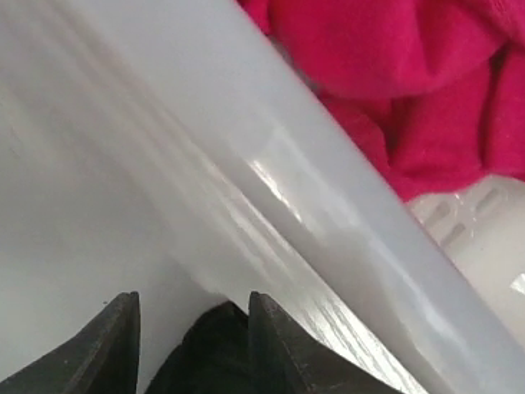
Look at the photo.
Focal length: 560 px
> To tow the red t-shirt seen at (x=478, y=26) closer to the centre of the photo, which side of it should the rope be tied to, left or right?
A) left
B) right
A
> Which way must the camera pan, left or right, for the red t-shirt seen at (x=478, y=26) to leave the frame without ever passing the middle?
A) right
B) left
B
